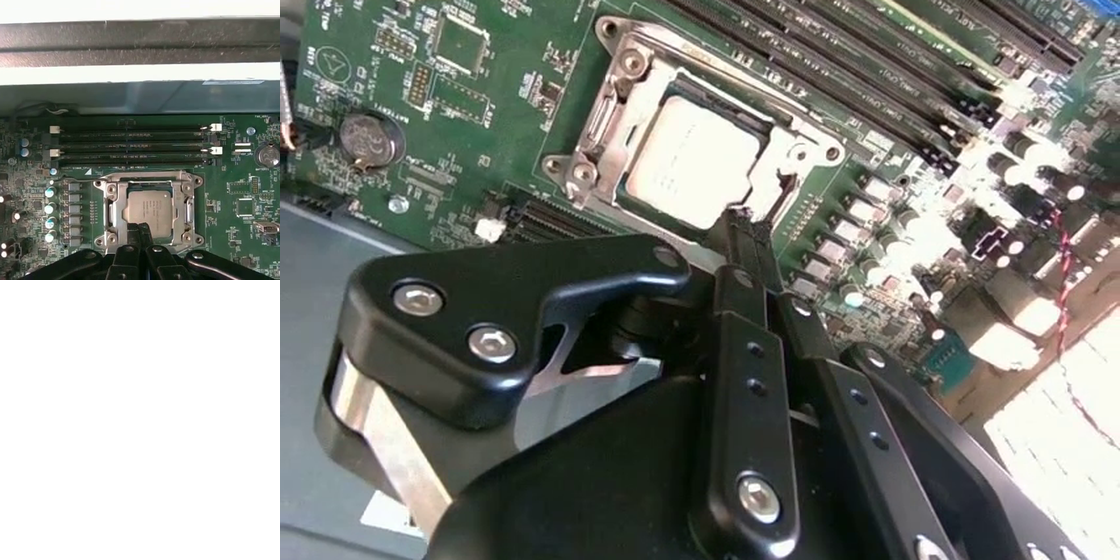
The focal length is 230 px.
For my depth test, please say which of pixel (223, 73) and the cpu cover at (112, 210) is the farther object. the cpu cover at (112, 210)
Where along the depth axis is the coin battery at (269, 154), counting from the camera? Report lengths in centimetres. Roughly 22 centimetres from the viewpoint.
Which is farther away in this picture, pixel (255, 239) or pixel (19, 105)? Pixel (255, 239) is the more distant one.
How far back from the lens is pixel (229, 58)? Report lengths in centimetres. Roughly 7 centimetres from the viewpoint.
